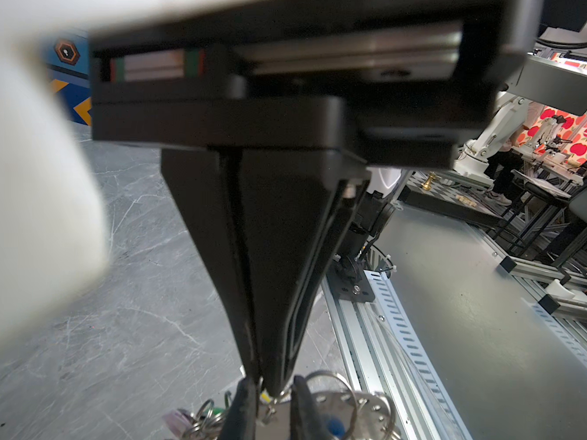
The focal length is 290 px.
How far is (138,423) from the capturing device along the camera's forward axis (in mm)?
230

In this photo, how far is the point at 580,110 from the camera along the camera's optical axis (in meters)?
0.835

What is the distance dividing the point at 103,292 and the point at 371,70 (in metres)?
0.348

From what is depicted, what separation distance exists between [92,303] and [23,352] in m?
0.066

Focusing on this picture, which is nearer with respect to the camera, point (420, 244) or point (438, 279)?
point (438, 279)

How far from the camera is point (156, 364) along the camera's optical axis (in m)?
0.271

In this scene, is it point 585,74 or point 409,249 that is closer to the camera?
point 409,249

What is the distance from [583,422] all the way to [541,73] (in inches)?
30.65

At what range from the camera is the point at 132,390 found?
0.808 feet

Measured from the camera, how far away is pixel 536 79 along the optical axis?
2.780ft

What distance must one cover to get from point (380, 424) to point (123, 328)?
27.2 cm

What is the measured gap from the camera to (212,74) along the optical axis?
0.064 metres

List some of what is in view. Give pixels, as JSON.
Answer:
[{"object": "keyring", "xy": [369, 414]}]

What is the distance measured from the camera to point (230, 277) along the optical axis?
80 mm

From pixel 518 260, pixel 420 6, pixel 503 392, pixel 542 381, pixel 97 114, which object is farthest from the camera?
pixel 518 260

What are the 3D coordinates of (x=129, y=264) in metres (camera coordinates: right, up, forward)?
(-0.203, -0.052, 0.347)

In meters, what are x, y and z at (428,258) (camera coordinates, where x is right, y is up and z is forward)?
(0.280, -0.077, 0.639)

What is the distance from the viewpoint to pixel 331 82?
0.066 m
